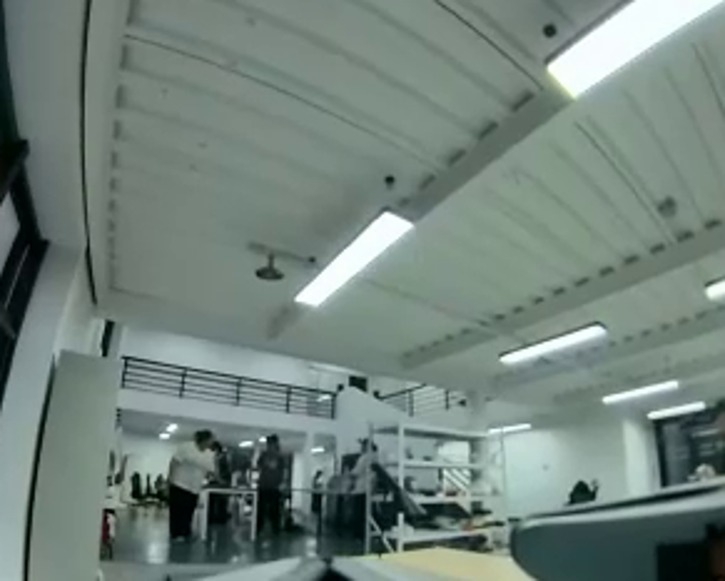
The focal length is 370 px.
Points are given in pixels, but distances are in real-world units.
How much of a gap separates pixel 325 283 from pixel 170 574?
2.861m

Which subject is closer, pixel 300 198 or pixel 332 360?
pixel 300 198

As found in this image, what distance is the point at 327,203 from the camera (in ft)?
7.845

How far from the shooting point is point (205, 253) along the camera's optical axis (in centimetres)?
279.4

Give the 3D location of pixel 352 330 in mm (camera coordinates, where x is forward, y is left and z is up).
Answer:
(4119, 104, -433)

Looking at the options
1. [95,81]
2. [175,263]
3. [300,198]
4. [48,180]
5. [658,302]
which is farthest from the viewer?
[658,302]

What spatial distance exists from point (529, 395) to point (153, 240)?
4.861 meters

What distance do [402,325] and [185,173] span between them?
2.658 m

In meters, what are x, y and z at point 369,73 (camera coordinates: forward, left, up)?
(1.640, -0.050, 0.972)

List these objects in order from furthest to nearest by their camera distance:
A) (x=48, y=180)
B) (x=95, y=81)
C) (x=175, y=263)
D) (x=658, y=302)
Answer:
(x=658, y=302) → (x=175, y=263) → (x=48, y=180) → (x=95, y=81)

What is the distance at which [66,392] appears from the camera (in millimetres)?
1708

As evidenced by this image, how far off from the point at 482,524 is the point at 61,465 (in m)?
4.485

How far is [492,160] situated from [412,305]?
1945mm

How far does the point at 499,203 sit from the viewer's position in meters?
2.408

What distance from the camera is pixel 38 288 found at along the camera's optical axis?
187.4 centimetres

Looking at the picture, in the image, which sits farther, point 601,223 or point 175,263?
point 175,263

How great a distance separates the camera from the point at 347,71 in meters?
1.628

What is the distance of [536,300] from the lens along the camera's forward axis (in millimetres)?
3484

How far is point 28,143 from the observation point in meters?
1.384

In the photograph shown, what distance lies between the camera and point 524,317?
11.748ft

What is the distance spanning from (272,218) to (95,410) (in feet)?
5.428

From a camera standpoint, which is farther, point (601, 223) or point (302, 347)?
point (302, 347)

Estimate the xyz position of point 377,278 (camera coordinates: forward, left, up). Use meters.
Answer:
(3.197, -0.127, 0.107)
